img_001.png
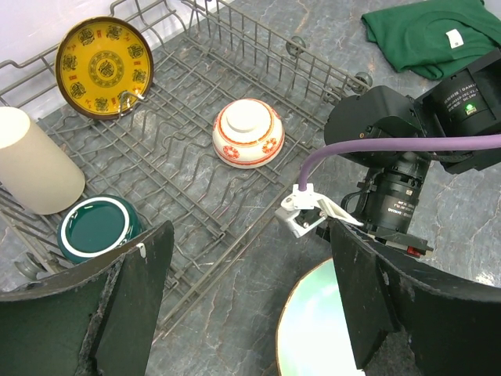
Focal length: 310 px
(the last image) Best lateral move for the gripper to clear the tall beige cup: right.
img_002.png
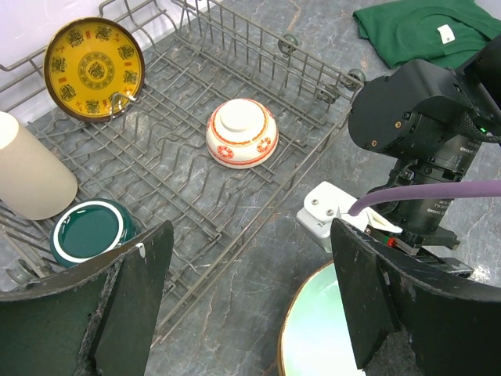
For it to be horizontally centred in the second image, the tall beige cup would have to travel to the right.
